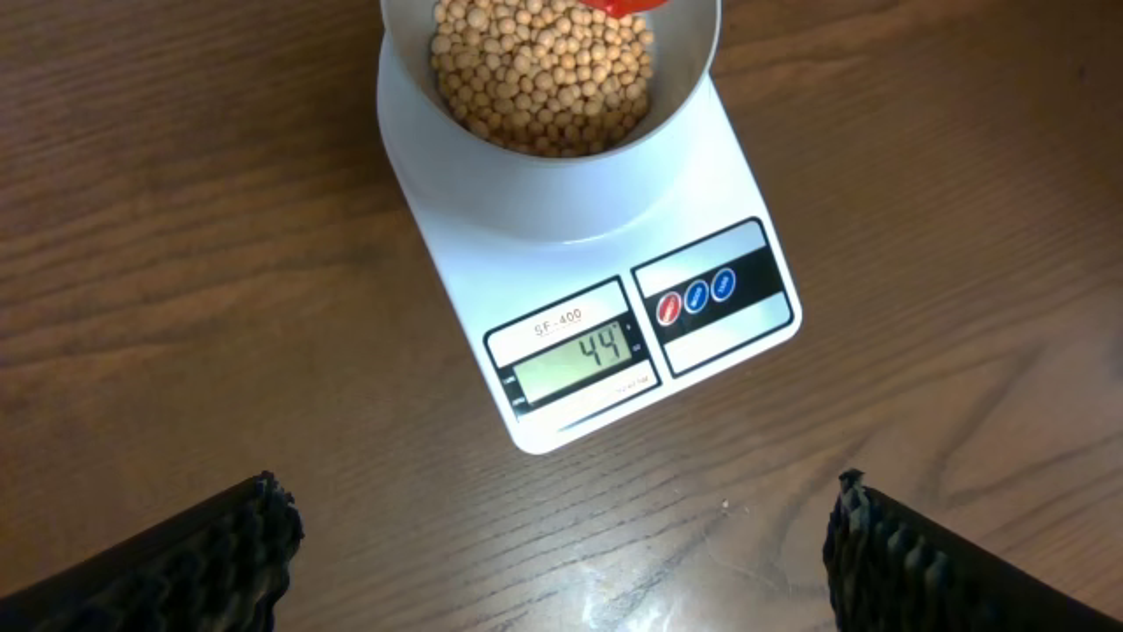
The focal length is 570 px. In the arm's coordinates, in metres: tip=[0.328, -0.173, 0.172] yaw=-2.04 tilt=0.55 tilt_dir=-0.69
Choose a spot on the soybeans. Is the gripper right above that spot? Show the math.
Soybeans: pixel (546, 71)
Spot straight below the gripper: (515, 420)
Offset right in the image ~ 0.009 m
Offset up in the image ~ 0.142 m
Image right, in the arm's axes = (cos(yaw), sin(yaw)) = (cos(-2.04), sin(-2.04)) = (-0.452, -0.892)
Image up, in the arm's axes = (-sin(yaw), cos(yaw)) = (0.892, -0.452)
Move = offset right * image right + offset up * image up = 0.009 * (-0.452, -0.892) + 0.142 * (0.892, -0.452) = (0.123, -0.072) m
New position = tip + move = (0.328, -0.173) + (0.123, -0.072) = (0.451, -0.245) m
Distance to move = sqrt(0.123**2 + (-0.072)**2) = 0.143 m
Lined up (within 0.02 m)? 0.143 >= 0.02, so no
